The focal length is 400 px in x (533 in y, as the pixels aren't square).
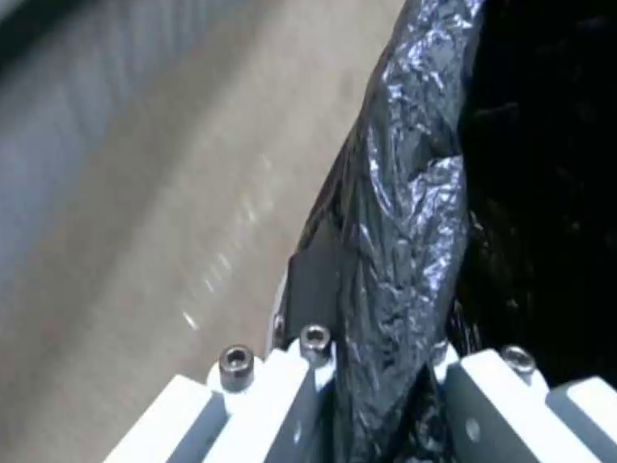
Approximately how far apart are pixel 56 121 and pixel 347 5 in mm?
553

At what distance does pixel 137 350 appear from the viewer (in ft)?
1.43

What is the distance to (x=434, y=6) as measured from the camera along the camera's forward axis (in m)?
0.12

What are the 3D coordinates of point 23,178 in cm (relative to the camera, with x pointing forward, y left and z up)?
(42.2, 30.5, 4.2)

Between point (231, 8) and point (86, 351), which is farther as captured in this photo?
point (231, 8)

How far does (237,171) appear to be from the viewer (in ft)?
1.85

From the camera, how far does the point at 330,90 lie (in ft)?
2.22

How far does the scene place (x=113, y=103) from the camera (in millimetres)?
541

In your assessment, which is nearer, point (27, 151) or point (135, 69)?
point (27, 151)

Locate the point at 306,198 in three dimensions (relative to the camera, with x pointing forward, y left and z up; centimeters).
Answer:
(57.0, 0.3, 3.5)

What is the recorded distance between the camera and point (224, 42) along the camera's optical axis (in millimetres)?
667

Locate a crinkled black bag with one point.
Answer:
[400, 197]

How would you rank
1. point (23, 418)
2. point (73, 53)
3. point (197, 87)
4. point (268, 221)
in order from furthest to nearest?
point (197, 87) → point (268, 221) → point (73, 53) → point (23, 418)

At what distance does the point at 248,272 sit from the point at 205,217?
3.21 inches

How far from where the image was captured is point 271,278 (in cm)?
50.9

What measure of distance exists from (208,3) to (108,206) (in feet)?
0.99

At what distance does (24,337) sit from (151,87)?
0.31 m

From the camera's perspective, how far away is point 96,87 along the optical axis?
1.629 ft
